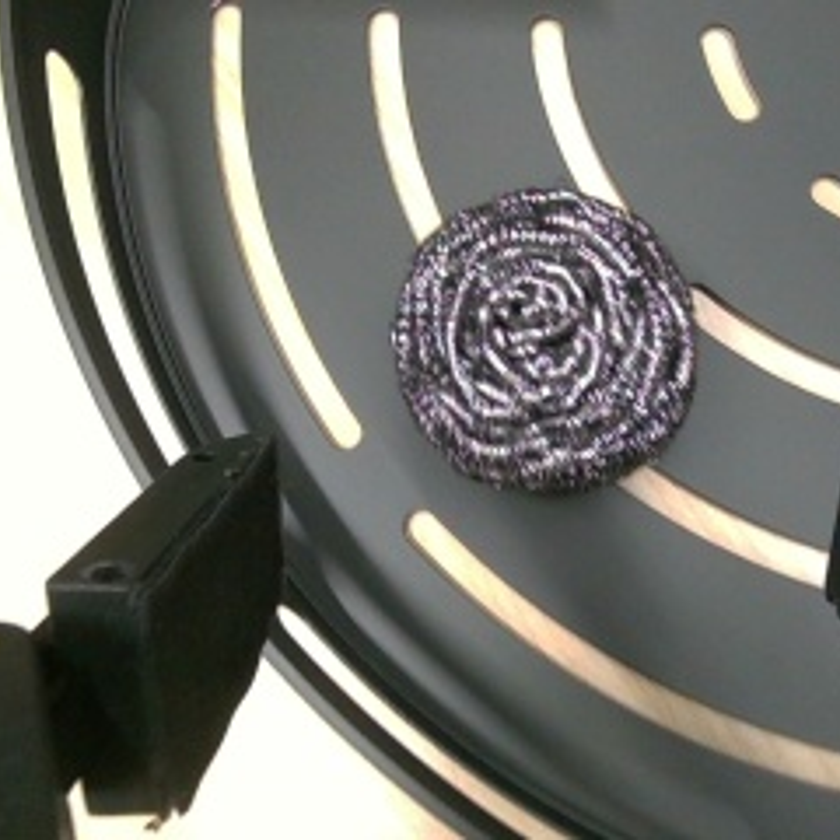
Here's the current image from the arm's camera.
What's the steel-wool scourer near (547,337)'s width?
Roughly 6 cm.
